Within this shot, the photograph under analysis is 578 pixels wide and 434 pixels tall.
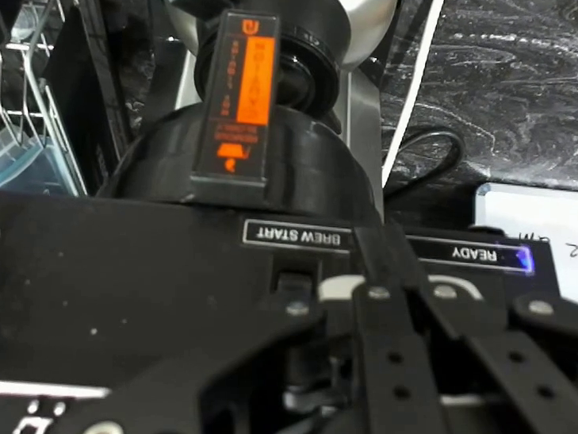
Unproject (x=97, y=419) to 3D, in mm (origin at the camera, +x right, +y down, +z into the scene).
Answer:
(-29, 31, 89)

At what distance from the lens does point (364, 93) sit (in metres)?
0.55

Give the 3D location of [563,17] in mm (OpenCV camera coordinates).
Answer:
(253, -185, 544)

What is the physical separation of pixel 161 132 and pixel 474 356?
200 mm

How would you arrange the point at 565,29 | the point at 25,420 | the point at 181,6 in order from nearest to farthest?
the point at 25,420
the point at 181,6
the point at 565,29

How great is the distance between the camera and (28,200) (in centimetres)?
19.1

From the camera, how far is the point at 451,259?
7.62 inches

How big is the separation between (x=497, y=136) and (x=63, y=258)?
0.61 metres

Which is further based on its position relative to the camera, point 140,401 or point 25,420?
point 25,420

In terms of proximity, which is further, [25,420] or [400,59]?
[400,59]

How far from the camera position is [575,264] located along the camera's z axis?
2.530ft

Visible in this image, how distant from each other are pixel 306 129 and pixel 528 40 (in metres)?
0.40

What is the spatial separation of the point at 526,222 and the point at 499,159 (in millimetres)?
103

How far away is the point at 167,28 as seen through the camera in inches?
21.69

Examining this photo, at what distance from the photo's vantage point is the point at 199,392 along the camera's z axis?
9.5cm

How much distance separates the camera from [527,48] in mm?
578

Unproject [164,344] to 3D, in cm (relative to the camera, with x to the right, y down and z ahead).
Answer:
(-3.7, 3.8, 17.2)

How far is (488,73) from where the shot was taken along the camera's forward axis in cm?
61.0

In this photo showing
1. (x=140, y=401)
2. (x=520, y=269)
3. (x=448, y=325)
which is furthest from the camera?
(x=520, y=269)

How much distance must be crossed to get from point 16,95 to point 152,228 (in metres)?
0.46

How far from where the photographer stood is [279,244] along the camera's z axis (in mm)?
192

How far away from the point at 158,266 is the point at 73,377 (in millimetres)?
41

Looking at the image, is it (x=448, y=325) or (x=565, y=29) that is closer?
(x=448, y=325)
